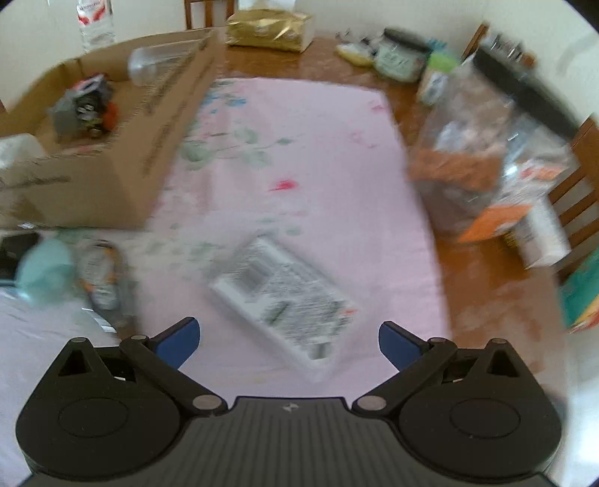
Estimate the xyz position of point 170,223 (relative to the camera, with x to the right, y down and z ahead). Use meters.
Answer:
(-0.085, -0.023, 0.185)

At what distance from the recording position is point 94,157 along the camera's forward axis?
0.11m

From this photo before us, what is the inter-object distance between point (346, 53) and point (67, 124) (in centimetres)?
40.3

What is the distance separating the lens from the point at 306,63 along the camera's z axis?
334 mm

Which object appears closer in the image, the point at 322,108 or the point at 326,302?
the point at 326,302

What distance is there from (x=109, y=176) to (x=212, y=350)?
4.56 inches

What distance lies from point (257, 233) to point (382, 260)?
0.286 ft

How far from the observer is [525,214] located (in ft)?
0.56

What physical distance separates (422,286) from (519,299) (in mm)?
109

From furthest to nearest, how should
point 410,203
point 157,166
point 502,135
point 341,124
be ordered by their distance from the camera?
point 341,124 > point 410,203 > point 157,166 > point 502,135

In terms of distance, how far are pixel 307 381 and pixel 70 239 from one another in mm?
205

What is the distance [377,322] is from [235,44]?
456 mm

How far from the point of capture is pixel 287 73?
1.015 feet

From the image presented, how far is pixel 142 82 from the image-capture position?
0.819ft

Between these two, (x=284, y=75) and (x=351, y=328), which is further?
(x=284, y=75)

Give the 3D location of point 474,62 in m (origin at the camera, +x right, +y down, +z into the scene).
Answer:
(0.120, -0.127, 0.119)

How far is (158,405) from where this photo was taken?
0.167 feet

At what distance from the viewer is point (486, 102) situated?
12.1 cm

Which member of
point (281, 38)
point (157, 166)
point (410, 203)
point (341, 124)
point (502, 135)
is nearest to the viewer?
point (502, 135)

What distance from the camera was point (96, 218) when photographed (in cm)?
16.1

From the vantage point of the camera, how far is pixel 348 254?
184 millimetres

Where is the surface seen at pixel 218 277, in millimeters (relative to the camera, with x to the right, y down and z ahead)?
(-44, 13, 169)

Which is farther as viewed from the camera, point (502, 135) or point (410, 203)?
point (410, 203)
